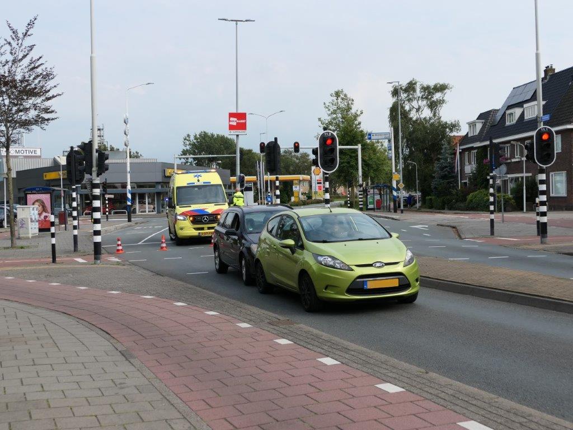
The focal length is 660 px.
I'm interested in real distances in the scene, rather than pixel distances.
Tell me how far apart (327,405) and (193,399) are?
3.47ft

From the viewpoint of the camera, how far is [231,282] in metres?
13.5

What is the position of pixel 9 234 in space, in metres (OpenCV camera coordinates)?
(-15.76, 1.10, 37.66)

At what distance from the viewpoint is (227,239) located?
47.2ft

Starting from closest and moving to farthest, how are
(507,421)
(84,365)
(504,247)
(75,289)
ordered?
(507,421)
(84,365)
(75,289)
(504,247)

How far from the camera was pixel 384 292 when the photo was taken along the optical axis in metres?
9.30

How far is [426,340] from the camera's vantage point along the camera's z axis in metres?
7.48

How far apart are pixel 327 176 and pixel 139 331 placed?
12.0 meters

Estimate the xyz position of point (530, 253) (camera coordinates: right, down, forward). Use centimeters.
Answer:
(661, 105, 1794)

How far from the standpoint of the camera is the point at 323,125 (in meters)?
69.1

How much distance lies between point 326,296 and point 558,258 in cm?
944

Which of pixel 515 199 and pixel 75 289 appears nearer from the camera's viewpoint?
pixel 75 289

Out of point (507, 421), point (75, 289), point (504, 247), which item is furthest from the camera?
point (504, 247)

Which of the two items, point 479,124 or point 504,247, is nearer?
point 504,247

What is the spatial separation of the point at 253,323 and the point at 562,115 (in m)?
43.5

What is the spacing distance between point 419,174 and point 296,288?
5961 centimetres

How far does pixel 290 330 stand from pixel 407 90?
66917 millimetres

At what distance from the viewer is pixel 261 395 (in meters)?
5.22

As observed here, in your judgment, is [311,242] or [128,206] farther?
[128,206]

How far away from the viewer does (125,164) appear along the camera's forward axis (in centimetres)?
7262

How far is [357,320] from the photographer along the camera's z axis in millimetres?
8891

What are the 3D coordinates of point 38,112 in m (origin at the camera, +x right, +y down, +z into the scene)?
(-9.46, -3.91, 25.25)

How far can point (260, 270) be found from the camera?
463 inches
